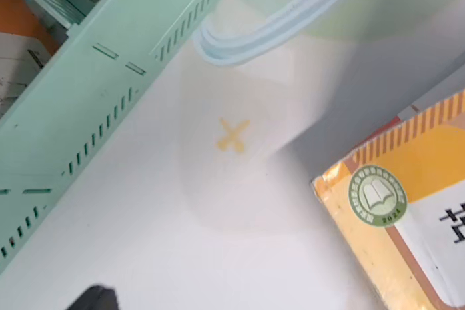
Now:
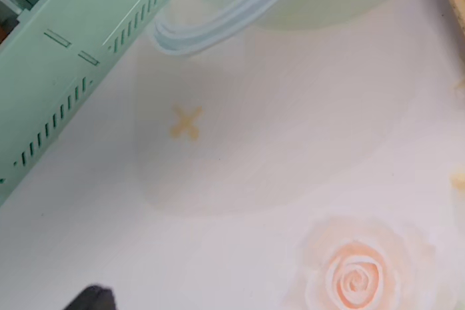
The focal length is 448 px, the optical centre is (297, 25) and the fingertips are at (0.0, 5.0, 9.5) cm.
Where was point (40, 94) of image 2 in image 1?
[88, 105]
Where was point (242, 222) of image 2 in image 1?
[287, 241]
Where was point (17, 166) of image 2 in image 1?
[64, 176]
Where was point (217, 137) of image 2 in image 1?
[263, 151]
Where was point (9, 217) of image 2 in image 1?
[57, 223]
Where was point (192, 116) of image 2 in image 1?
[239, 129]
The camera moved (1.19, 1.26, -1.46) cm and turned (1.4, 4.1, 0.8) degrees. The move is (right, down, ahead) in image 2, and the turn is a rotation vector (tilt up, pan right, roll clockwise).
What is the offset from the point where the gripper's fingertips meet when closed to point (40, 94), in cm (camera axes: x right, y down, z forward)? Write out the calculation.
In image 1: (88, 105)
Lens distortion: small
Corrected for the turn = (88, 105) rotated by (-1.4, -4.1, -0.8) degrees = (48, 123)
Disparity in y = 123 - 94 = 29 px
Pixels from centre = 123 - 25 = 98 px
Depth = (focal length · move down - pixels from centre · move ahead) / disparity = (448 · 1.26 - 98 · (-1.46)) / 29 = (564.48 - (-143.08)) / 29 = 707.56 / 29 = 24.4 cm
Right of the camera ≈ -14.0 cm
Down from the camera ≈ 3.5 cm
Offset = (right, down, depth) - fingertips = (-14.0, 3.5, 24.4) - (0.0, 5.0, 9.5) = (-14.0, -1.5, 14.9) cm
Between the fingers? no
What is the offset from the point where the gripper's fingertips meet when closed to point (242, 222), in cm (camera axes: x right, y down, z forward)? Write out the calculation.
In image 1: (287, 241)
Lens distortion: small
Corrected for the turn = (287, 241) rotated by (-1.4, -4.1, -0.8) degrees = (258, 256)
Disparity in y = 256 - 222 = 34 px
Pixels from centre = 256 - 25 = 231 px
Depth = (focal length · move down - pixels from centre · move ahead) / disparity = (448 · 1.26 - 231 · (-1.46)) / 34 = (564.48 - (-337.26)) / 34 = 901.74 / 34 = 26.5 cm
Right of the camera ≈ -3.3 cm
Down from the camera ≈ 10.9 cm
Offset = (right, down, depth) - fingertips = (-3.3, 10.9, 26.5) - (0.0, 5.0, 9.5) = (-3.3, 5.9, 17.0) cm
Between the fingers? no
